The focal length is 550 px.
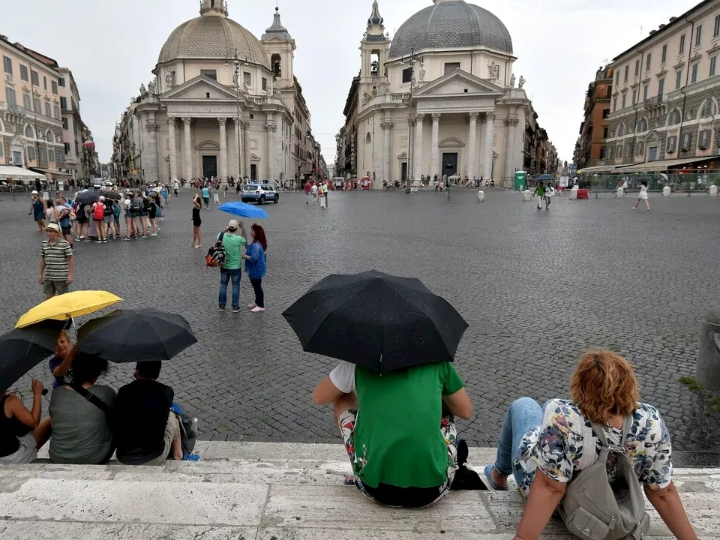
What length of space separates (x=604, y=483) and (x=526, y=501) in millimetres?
400

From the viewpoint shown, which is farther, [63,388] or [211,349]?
[211,349]

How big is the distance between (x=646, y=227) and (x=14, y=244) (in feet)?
62.2

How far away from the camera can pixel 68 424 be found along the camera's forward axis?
2.97 metres

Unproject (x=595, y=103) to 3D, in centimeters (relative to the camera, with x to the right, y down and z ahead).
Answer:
(3069, -2188, 7517)

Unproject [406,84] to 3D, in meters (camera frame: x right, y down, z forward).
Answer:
(5.05, -20.82, 62.54)

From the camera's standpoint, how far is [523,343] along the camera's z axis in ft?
21.2

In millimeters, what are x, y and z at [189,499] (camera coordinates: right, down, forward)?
(-772, 1034, 2437)

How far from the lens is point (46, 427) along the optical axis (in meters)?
3.36

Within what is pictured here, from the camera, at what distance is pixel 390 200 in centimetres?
3622

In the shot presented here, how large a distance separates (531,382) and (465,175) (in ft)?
179

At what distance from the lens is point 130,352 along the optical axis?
3041mm

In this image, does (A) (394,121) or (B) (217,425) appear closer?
(B) (217,425)

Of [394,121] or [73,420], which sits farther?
[394,121]

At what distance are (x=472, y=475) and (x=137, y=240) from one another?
46.4 ft

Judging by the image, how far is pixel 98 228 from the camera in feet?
47.6

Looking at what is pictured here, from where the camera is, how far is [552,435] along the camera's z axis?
2302 millimetres

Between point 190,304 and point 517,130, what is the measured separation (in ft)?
185

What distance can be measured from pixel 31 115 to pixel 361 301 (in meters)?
64.2

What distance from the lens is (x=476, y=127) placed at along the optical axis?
5751 cm

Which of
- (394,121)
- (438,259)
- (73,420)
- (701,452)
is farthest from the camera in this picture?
(394,121)

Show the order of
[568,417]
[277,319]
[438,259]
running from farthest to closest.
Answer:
[438,259] > [277,319] > [568,417]

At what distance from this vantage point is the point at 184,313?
295 inches
